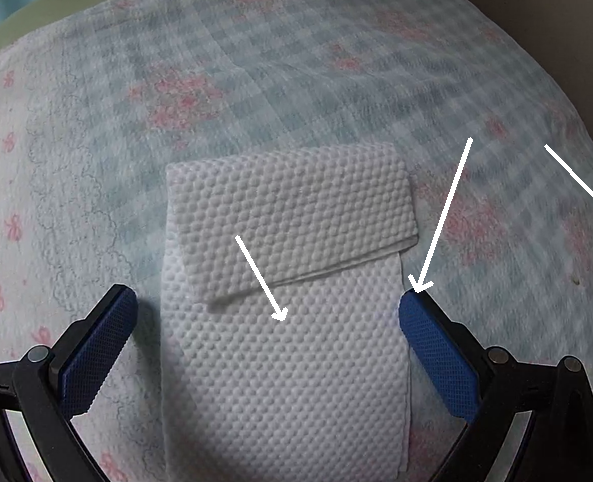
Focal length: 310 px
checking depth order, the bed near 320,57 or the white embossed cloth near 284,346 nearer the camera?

the white embossed cloth

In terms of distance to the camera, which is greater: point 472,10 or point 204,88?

point 472,10

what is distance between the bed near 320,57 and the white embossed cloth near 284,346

roughly 0.150 metres

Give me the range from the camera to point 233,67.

roughly 0.147 metres

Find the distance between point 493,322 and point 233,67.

roughly 0.186 metres

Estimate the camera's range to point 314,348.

roughly 0.113 metres

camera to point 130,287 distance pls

roughly 0.112 metres

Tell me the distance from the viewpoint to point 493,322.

roughly 0.123 metres

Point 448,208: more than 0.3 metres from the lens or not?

no

